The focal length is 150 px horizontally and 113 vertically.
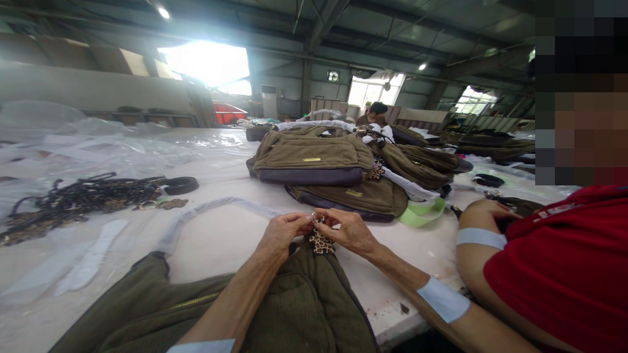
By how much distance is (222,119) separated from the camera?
4.586 meters

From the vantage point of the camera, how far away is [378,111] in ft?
6.179

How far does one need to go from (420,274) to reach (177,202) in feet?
1.921

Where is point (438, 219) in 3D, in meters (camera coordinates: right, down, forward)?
(0.359, 0.162, 0.441)

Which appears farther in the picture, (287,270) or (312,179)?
(312,179)

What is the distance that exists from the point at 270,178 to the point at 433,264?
0.428 metres

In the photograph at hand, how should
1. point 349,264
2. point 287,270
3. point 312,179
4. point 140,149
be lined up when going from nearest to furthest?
1. point 287,270
2. point 349,264
3. point 312,179
4. point 140,149

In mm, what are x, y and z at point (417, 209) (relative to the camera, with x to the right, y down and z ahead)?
(299, 126, 445)

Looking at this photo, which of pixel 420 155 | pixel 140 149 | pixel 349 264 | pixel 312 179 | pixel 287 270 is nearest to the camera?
pixel 287 270

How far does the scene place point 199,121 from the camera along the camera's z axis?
6.760ft

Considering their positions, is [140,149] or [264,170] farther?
[140,149]

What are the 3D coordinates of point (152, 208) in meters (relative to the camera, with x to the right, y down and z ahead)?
(-0.426, 0.113, 0.413)

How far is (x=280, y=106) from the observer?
6.360 meters

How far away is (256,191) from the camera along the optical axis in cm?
51.7

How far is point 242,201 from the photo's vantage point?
43.0cm

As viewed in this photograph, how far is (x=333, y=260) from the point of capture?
0.258 meters

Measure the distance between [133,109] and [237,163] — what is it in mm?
2410

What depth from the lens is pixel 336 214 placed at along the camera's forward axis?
28.5 centimetres

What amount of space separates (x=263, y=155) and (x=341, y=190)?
259mm

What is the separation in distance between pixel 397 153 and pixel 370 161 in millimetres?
141

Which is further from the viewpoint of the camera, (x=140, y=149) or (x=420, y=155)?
(x=140, y=149)

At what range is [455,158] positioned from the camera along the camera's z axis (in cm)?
43.6

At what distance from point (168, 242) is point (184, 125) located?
2284mm
